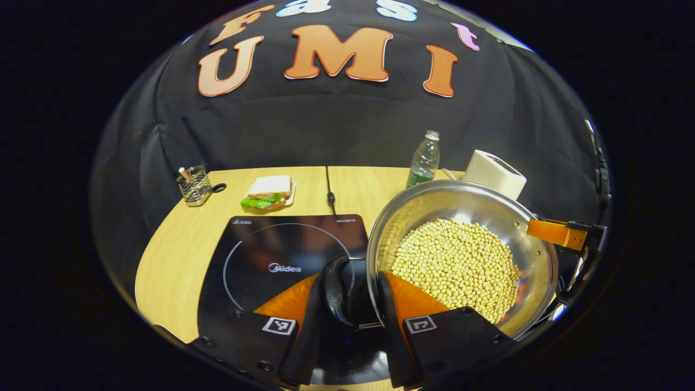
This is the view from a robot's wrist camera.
Estimate the camera's range to pixel (399, 310). A rough figure will do. Answer: 0.07 m
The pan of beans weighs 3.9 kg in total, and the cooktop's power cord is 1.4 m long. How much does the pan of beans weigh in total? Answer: The pan of beans weighs 3.9 kg in total.
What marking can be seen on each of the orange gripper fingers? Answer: A black-and-white square tag
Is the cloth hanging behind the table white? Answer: No, it's black
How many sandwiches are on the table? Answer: One
Give the depth of the induction cooktop at (271, 255) relative to the camera. A rough figure will do. Answer: 0.24 m
Between pixel (422, 93) and pixel (410, 240), which is further from where the shot was taken? Answer: Pixel (422, 93)
